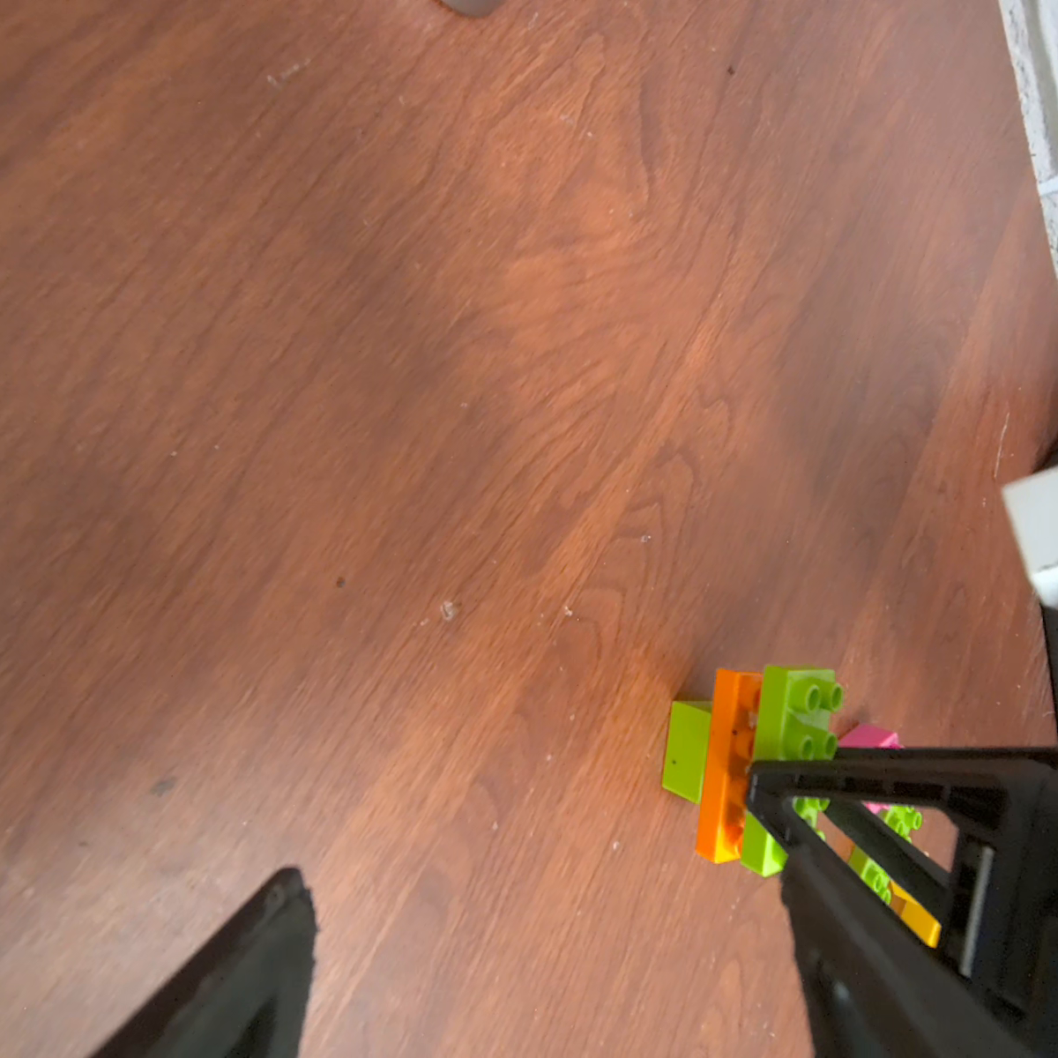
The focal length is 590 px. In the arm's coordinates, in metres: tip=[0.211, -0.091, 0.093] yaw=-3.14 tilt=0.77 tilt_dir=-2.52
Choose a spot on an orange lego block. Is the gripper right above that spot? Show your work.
Orange lego block: pixel (737, 692)
Where the gripper would land: (363, 730)
Gap right in the picture ≈ 0.126 m
Gap up in the picture ≈ -0.006 m, ignoring height (the point only appears above the landing spot because of the viewpoint)
Picture right, in the arm's axes = (cos(yaw), sin(yaw)) = (cos(-3.14), sin(-3.14)) = (-1.000, -0.002)
Picture up, in the arm's axes = (-sin(yaw), cos(yaw)) = (0.002, -1.000)
Move = gap right · picture right + gap up · picture up = 0.126 · (-1.000, -0.002) + (-0.006) · (0.002, -1.000) = (-0.126, 0.006) m
Goal = tip + move = (0.211, -0.091) + (-0.126, 0.006) = (0.085, -0.085) m
Distance to move = √((-0.126)² + 0.006²) = 0.126 m
Lined up (within 0.02 m)? 0.126 ≥ 0.02, so no
